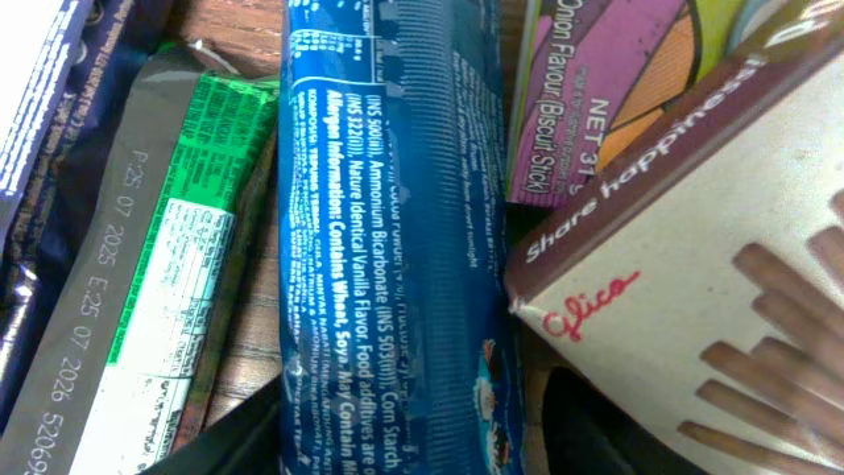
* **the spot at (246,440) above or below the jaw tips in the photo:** below
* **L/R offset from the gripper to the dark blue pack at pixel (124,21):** left: 2.5 in
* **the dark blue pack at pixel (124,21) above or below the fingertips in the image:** above
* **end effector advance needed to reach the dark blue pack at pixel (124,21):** 1.2 in
